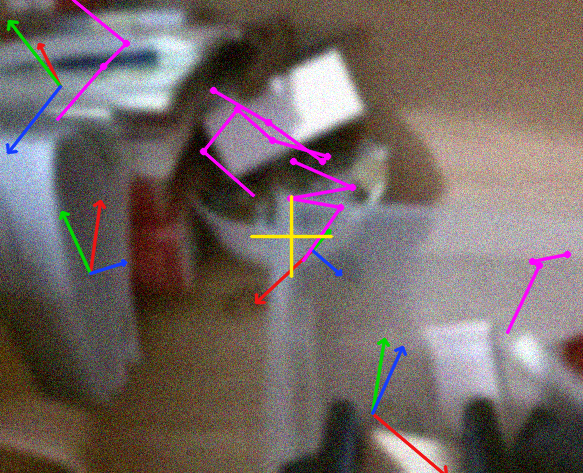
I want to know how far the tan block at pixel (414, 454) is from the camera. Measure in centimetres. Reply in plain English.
About 10.6 centimeters from the camera.

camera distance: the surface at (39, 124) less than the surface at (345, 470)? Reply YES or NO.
NO

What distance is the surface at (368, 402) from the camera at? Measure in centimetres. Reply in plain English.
That's 22.6 centimeters.

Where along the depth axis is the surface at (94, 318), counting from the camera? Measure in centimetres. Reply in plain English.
Roughly 20.2 centimeters from the viewpoint.

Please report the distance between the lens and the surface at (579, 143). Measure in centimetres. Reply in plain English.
Roughly 33.0 centimeters.

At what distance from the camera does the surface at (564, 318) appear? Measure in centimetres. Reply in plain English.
25.8 centimeters or so.

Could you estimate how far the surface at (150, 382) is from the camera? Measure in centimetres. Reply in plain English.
That's 23.9 centimeters.

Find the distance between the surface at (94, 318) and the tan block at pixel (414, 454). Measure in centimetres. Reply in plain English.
approx 14.6 centimeters

